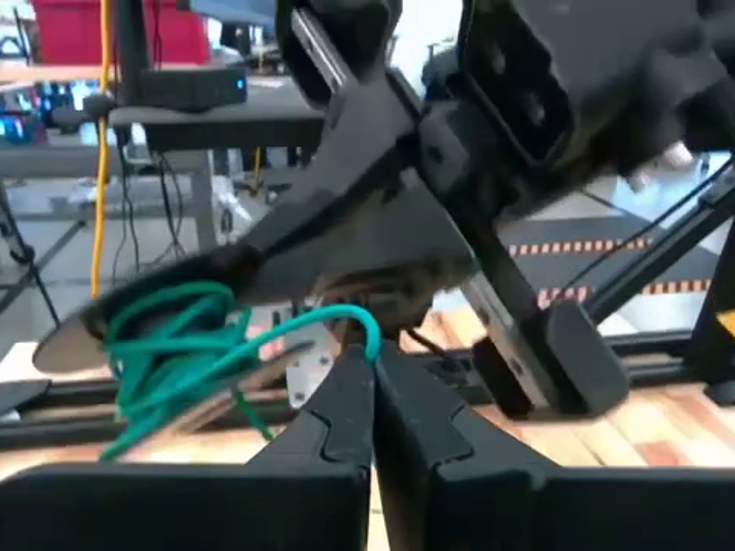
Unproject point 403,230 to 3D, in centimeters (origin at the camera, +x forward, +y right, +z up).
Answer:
(15.4, 1.1, 1.4)

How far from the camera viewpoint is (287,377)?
0.492 m

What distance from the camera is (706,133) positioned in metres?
0.127

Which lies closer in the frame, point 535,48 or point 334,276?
point 535,48

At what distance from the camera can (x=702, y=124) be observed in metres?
0.125

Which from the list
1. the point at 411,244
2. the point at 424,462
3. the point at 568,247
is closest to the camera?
the point at 424,462

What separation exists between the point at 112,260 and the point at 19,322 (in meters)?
0.587

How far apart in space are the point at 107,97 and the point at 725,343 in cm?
86.3

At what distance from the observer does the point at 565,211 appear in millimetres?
3344

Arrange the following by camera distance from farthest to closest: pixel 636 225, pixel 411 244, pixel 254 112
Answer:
pixel 636 225, pixel 254 112, pixel 411 244

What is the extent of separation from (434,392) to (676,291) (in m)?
2.614

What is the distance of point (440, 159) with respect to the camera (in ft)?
0.528

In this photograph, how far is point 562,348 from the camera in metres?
0.148

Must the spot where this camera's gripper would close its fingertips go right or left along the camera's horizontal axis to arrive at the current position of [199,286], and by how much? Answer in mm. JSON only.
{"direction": "left", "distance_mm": 45}

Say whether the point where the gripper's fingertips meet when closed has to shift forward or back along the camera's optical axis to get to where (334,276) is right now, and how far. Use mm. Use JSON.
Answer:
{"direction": "forward", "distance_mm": 45}

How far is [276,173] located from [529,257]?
186.2 centimetres

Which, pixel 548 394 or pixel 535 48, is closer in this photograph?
pixel 535 48

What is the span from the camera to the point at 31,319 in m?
1.986

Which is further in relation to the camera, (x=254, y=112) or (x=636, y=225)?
(x=636, y=225)

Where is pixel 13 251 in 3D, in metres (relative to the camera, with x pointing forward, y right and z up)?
(2.408, -1.833, 0.123)

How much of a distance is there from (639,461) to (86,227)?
320.9 cm

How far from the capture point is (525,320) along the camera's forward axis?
160 mm

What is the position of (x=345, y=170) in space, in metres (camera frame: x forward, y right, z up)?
(0.159, -0.007, 0.033)

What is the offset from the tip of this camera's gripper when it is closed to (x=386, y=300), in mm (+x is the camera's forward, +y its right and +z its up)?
(69, 5, 11)

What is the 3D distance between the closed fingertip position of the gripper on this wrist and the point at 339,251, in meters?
0.055

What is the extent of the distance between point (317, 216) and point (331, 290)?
0.024 m

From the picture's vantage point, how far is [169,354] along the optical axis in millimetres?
117
